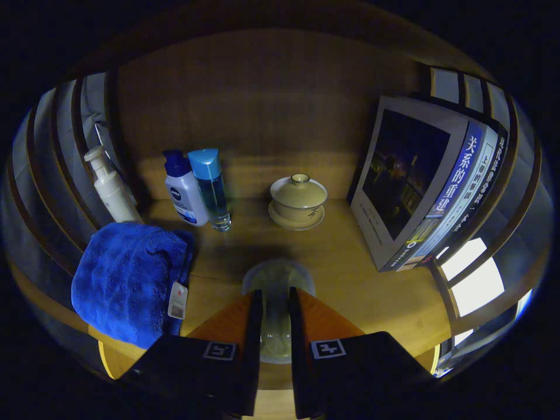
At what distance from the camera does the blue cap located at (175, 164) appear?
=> Estimated at 0.226 m.
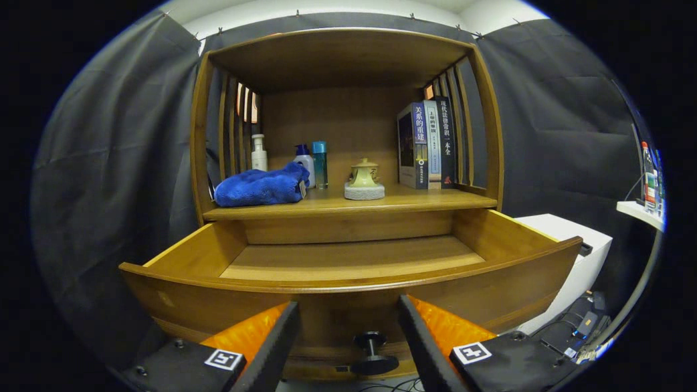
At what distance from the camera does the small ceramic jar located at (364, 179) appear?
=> Estimated at 0.412 m.
